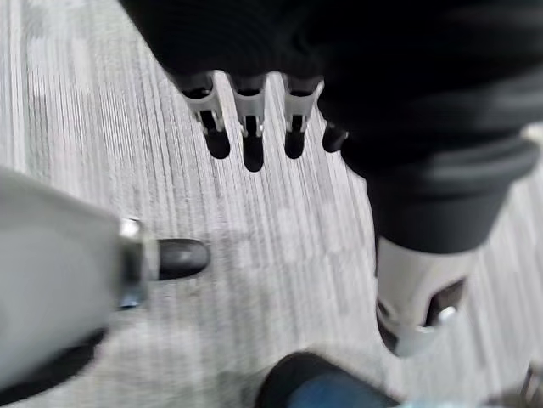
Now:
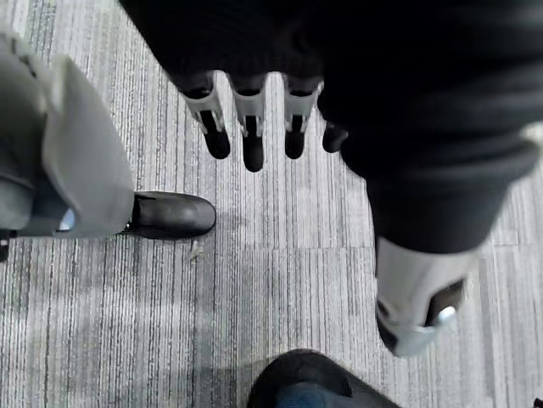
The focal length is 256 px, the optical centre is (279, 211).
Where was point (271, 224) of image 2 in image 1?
[259, 246]
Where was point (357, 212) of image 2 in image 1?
[334, 223]
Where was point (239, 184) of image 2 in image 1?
[225, 215]
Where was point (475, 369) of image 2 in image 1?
[463, 347]
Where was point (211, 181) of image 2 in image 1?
[200, 217]
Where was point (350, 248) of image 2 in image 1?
[332, 256]
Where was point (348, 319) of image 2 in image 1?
[338, 319]
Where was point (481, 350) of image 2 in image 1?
[466, 329]
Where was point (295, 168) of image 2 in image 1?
[273, 193]
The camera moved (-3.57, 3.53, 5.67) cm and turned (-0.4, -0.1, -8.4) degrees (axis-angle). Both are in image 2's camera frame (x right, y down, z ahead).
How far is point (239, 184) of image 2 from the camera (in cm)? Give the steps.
Match in image 1: (225, 215)
Lens distortion: small
With the camera's turn undone = (225, 215) rotated by (0.4, 0.1, 8.4) degrees = (226, 205)
Parallax in y = 205 - 184 = 21 px
Pixels from centre = 205 - 211 = -6 px
Depth = (focal length * move down - pixels from centre * move ahead) / parallax = (256 * 3.53 - (-6) * 5.67) / 21 = (903.68 - (-34.02)) / 21 = 937.7 / 21 = 44.7 cm
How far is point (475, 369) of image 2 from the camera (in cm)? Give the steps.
Match in image 1: (463, 347)
Lens distortion: small
With the camera's turn undone = (463, 347) rotated by (0.4, 0.1, 8.4) degrees = (441, 370)
Parallax in x = 441 - 475 = -34 px
Pixels from centre = 441 - 279 = 162 px
Depth = (focal length * move right - pixels from centre * move ahead) / parallax = (256 * (-3.57) - 162 * 5.67) / (-34) = (-913.92 - 918.54) / (-34) = -1832.46 / (-34) = 53.9 cm
